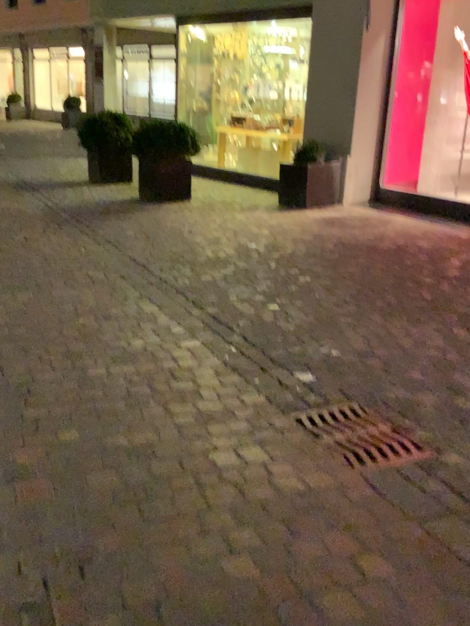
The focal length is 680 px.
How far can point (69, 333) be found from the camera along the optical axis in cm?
361

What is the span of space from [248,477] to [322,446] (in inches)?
16.0

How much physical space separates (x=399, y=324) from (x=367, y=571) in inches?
90.3

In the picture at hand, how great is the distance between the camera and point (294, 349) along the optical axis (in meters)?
3.65

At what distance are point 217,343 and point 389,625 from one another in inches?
81.2

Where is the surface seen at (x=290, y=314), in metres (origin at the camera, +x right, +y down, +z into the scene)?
(0.34, 0.01, 4.19)

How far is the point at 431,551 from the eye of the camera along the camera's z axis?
2079mm

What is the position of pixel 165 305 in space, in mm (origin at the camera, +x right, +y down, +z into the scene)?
(-434, -49, 4224)

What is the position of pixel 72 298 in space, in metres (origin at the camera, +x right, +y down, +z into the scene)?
(-1.01, -0.09, 4.19)

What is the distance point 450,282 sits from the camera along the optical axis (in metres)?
4.94

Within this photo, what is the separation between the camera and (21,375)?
3.07m

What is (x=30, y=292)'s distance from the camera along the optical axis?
4246 millimetres

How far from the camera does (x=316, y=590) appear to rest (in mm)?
1882

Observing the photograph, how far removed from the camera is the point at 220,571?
1.93m

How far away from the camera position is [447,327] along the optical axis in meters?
4.05

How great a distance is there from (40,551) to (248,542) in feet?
1.98

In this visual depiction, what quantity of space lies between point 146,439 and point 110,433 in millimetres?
143
